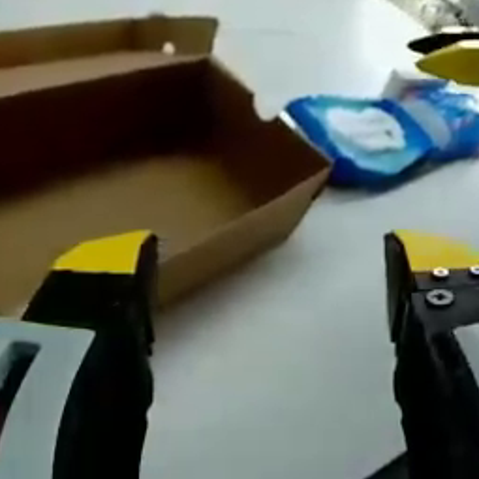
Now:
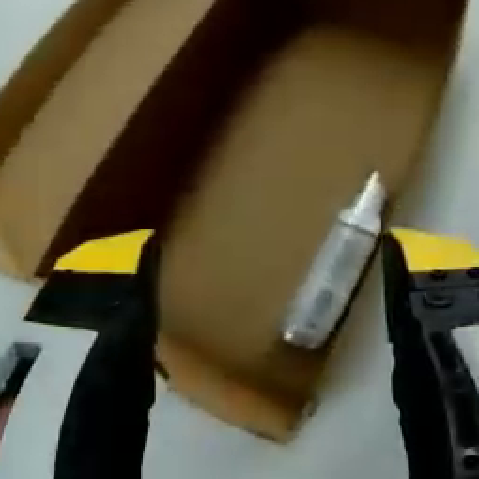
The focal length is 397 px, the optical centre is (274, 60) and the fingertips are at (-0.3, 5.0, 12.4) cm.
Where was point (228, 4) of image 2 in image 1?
[137, 83]
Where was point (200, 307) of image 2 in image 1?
out of view
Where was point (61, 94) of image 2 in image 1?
out of view
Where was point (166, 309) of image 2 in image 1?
out of view
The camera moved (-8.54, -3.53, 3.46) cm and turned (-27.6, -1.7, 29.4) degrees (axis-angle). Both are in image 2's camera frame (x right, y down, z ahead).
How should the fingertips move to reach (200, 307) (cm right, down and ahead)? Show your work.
In image 1: out of view, so can't triangulate
Depth by eye ≈ 21.8 cm
Right of the camera ≈ -4.8 cm
Down from the camera ≈ 16.0 cm
From the fingertips = (right, down, depth) − fingertips = (-4.8, 16.0, 21.8) − (-0.3, 5.0, 12.4) = (-4.5, 11.0, 9.4) cm
If I closed now, would that point be between the fingertips? no
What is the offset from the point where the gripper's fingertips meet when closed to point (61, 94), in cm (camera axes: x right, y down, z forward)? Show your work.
In image 1: out of view, so can't triangulate
Depth by eye ≈ 28.8 cm
Right of the camera ≈ -17.3 cm
Down from the camera ≈ 2.8 cm
From the fingertips = (right, down, depth) − fingertips = (-17.3, 2.8, 28.8) − (-0.3, 5.0, 12.4) = (-17.0, -2.2, 16.4) cm
If I closed now, would that point be between the fingertips? no
